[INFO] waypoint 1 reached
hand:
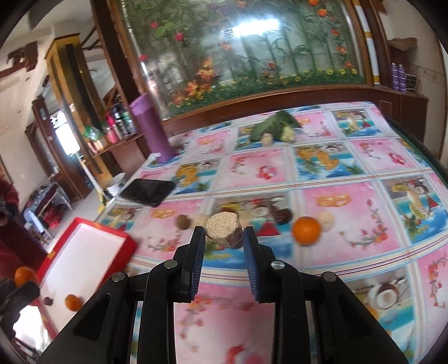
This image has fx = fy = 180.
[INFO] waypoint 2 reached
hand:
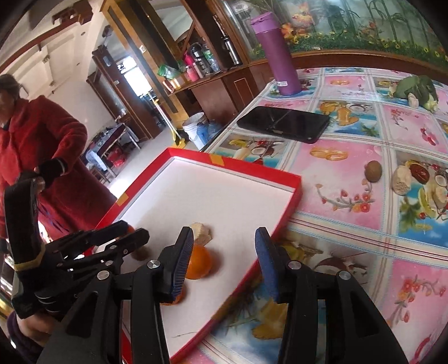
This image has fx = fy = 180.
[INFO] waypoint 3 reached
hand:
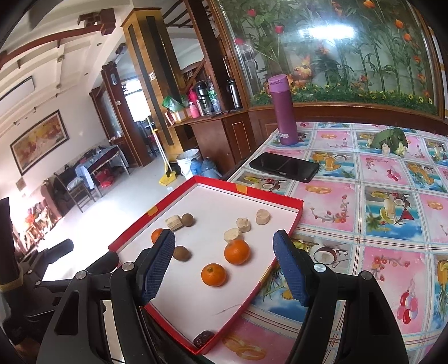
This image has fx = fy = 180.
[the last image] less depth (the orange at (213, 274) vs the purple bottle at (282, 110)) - The orange
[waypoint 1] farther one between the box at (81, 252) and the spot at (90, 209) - The spot at (90, 209)
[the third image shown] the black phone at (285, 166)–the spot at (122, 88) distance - 153.6 inches
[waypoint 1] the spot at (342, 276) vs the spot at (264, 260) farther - The spot at (342, 276)
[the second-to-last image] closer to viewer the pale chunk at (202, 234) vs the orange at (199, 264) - The orange
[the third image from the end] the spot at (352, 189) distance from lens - 8.5 inches
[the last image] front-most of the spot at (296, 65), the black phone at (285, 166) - The black phone at (285, 166)
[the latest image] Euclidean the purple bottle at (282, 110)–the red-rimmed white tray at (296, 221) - 14.6 inches
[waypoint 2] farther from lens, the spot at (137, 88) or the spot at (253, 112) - The spot at (137, 88)
